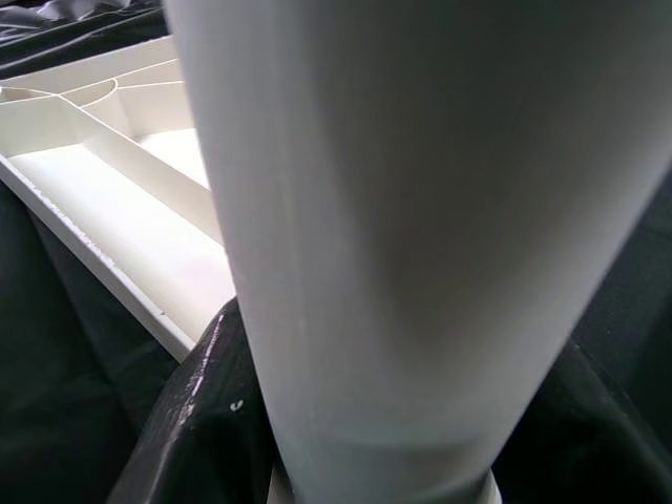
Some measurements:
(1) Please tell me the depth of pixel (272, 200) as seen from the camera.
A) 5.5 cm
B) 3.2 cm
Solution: A
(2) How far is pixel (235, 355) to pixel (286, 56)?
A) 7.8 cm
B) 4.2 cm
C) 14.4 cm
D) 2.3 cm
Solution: B
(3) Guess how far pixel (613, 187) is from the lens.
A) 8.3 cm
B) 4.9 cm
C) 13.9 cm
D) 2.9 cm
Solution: B
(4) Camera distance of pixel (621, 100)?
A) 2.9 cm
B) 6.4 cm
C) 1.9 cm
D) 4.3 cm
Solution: D
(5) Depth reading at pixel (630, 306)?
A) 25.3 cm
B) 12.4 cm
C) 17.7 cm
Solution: C
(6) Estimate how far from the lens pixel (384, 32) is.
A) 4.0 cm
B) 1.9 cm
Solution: A
